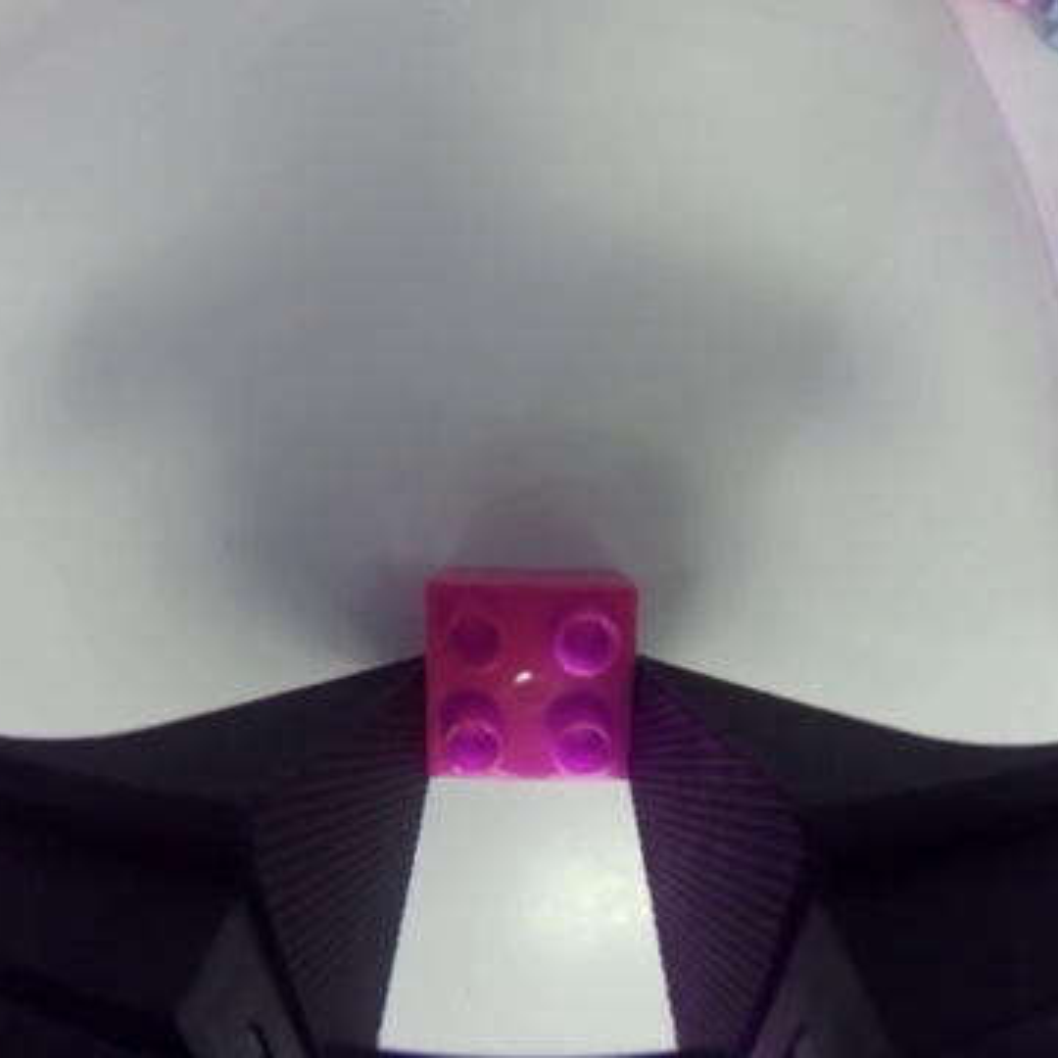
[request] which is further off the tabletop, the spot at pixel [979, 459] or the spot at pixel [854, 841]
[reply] the spot at pixel [854, 841]
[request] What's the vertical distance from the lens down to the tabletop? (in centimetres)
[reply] 11.5 cm
